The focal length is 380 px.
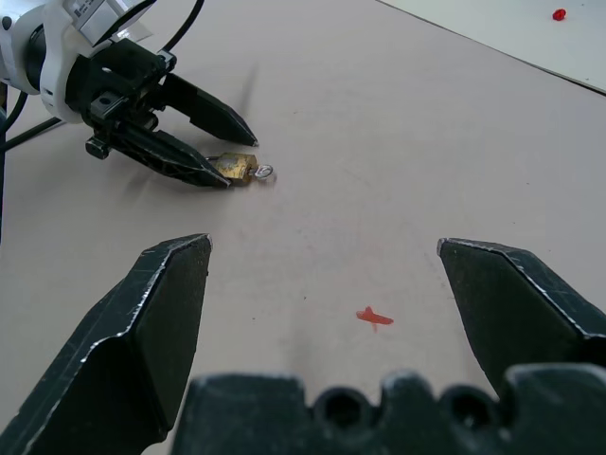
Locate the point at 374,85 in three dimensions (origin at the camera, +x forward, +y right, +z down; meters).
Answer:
(0.290, 0.059, -0.110)

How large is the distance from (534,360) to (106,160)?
0.288m

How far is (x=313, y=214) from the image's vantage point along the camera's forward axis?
0.701 feet

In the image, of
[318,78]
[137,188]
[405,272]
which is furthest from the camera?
[318,78]

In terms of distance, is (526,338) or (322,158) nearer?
(526,338)

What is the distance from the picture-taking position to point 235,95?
1.025 feet

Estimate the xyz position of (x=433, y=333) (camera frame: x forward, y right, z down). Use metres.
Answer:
(0.160, 0.058, 0.046)

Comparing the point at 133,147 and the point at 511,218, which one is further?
the point at 133,147

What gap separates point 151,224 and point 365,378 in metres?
0.152

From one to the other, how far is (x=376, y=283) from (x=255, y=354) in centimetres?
6.5

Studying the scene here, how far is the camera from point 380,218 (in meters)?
0.205

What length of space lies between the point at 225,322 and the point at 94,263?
9.3 cm

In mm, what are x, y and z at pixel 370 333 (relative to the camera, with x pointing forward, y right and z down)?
(164, 32, 47)

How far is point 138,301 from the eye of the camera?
6.3 cm

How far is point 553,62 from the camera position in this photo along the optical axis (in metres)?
0.276

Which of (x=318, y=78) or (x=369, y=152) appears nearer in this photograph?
(x=369, y=152)

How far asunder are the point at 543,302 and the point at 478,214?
0.466 ft

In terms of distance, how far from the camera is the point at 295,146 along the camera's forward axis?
0.839ft

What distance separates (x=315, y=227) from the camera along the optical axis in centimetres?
20.8

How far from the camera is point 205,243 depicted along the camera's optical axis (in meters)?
0.103

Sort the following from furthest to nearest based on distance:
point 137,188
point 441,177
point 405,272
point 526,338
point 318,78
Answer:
point 318,78 > point 137,188 > point 441,177 > point 405,272 > point 526,338

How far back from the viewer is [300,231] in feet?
0.679
